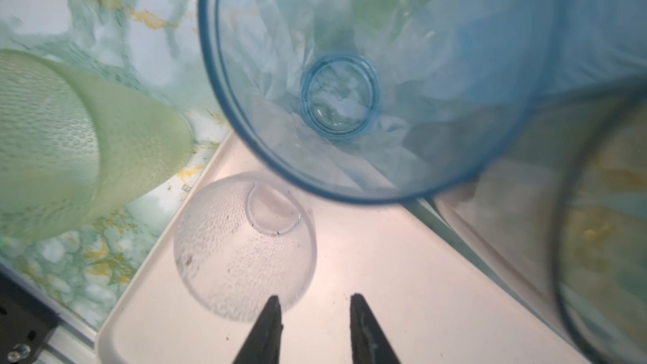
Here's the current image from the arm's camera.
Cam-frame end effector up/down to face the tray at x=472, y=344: Down
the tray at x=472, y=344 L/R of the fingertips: Right
